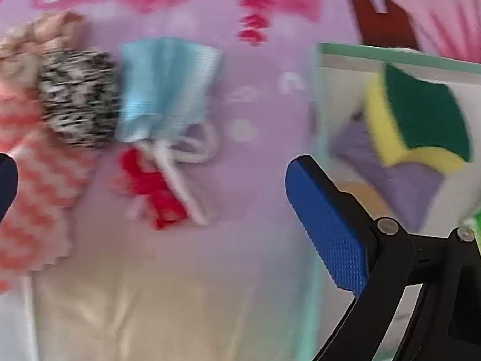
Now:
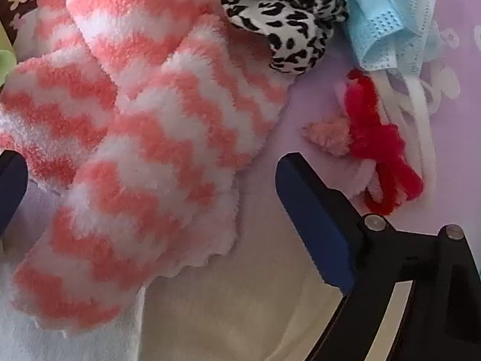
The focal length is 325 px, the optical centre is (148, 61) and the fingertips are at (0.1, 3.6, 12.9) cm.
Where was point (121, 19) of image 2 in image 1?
out of view
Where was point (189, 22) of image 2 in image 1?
[25, 129]
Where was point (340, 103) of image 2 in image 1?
[121, 162]
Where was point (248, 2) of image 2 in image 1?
[56, 112]
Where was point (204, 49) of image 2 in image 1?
[31, 143]
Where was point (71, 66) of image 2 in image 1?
out of view
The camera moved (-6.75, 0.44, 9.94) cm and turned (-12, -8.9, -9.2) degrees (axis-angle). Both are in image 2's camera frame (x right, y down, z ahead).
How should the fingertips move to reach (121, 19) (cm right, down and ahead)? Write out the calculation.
In image 1: out of view, so can't triangulate
Depth by eye ~ 11.1 cm
Right of the camera = (x - centre x) * depth / focal length = (121 - 148) * 11.1 / 325 = -0.9 cm
Down from the camera = (y - centre y) * depth / focal length = (19 - 61) * 11.1 / 325 = -1.4 cm
From the fingertips = (right, down, depth) - fingertips = (-0.9, -1.4, 11.1) - (0.1, 3.6, 12.9) = (-1.0, -5.0, -1.8) cm
Between the fingers? no
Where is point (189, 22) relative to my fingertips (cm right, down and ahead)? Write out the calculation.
In image 1: (25, 129)
Lens distortion: too large to triangulate
Depth by eye ~ 11.8 cm
Right of the camera = (x - centre x) * depth / focal length = (189 - 148) * 11.8 / 325 = 1.5 cm
Down from the camera = (y - centre y) * depth / focal length = (22 - 61) * 11.8 / 325 = -1.4 cm
From the fingertips = (right, down, depth) - fingertips = (1.5, -1.4, 11.8) - (0.1, 3.6, 12.9) = (1.4, -5.0, -1.1) cm
Between the fingers? no
